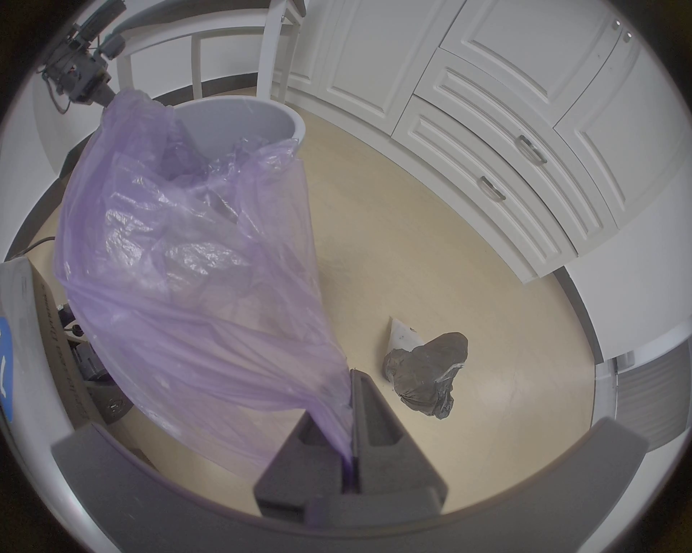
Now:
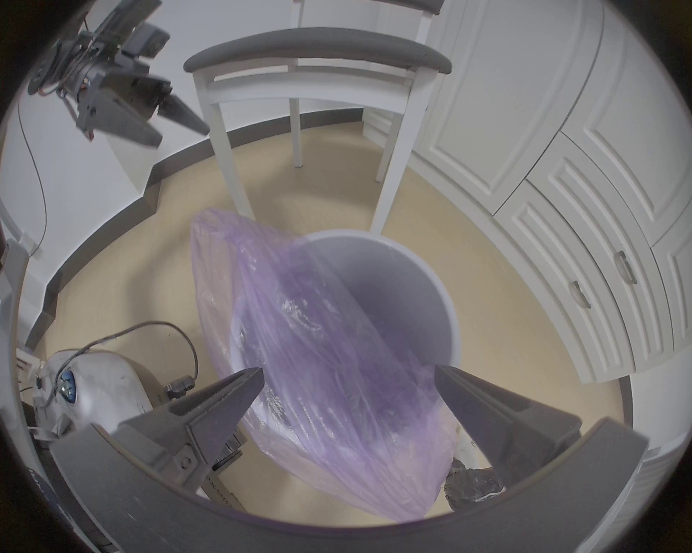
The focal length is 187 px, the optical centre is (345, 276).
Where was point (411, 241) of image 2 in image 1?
[309, 161]
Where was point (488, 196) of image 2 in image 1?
[383, 118]
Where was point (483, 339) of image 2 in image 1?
[396, 233]
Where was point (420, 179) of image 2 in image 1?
[321, 120]
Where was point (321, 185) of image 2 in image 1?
hidden
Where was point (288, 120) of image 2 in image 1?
[193, 88]
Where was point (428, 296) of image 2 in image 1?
[278, 120]
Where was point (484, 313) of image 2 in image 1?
[393, 212]
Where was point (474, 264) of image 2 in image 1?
[376, 176]
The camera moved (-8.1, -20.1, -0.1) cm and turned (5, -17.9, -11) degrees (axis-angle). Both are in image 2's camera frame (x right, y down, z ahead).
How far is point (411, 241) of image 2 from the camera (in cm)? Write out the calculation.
Match in image 1: (309, 161)
Lens distortion: too large to triangulate
Estimated depth ≈ 54.5 cm
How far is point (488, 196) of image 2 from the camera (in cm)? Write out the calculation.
Match in image 1: (383, 118)
Lens distortion: too large to triangulate
Estimated depth ≈ 51.7 cm
